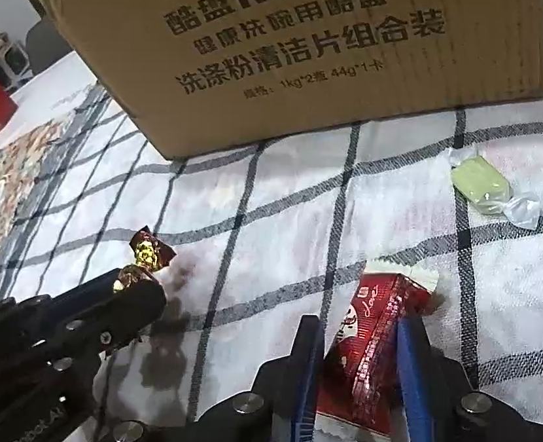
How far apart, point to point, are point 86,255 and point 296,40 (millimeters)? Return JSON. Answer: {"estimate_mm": 197}
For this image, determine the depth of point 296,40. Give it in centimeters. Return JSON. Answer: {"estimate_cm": 16.7}
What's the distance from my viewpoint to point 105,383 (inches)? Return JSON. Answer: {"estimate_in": 7.5}
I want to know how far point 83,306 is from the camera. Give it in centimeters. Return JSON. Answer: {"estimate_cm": 16.6}
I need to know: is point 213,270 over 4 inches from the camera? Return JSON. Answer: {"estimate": true}
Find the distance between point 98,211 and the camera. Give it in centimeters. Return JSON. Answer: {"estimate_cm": 28.4}
